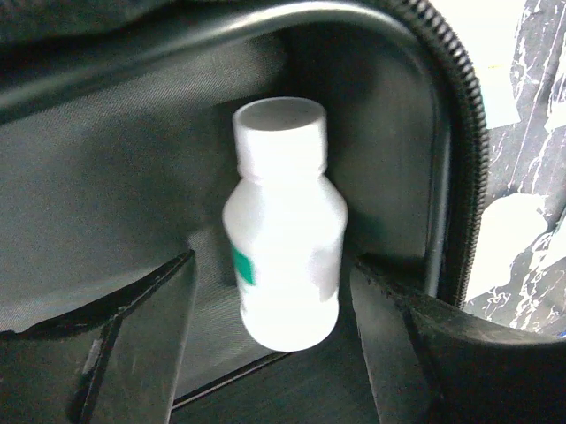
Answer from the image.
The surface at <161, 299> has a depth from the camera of 10.5 cm.
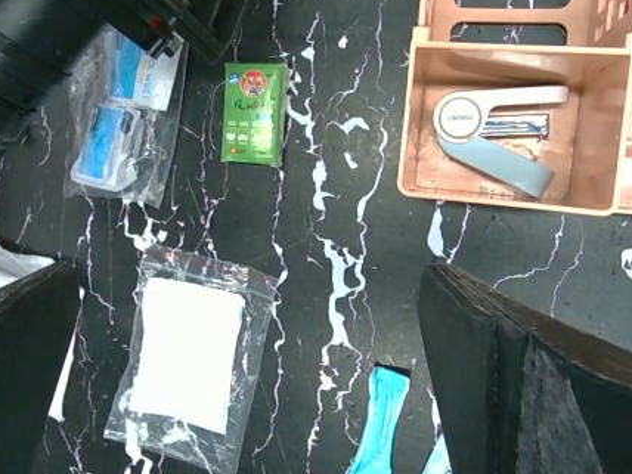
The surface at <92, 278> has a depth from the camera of 38.2 cm.
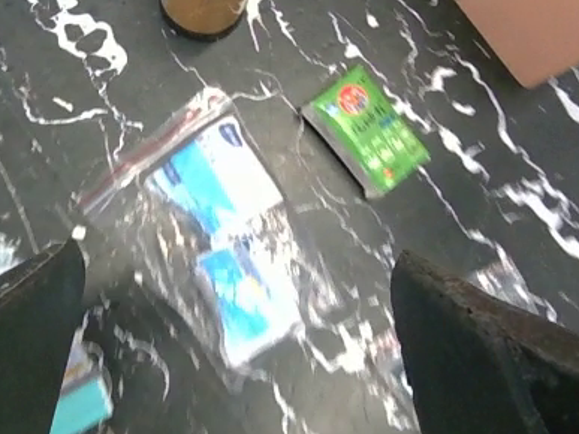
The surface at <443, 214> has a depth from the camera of 31.3 cm.
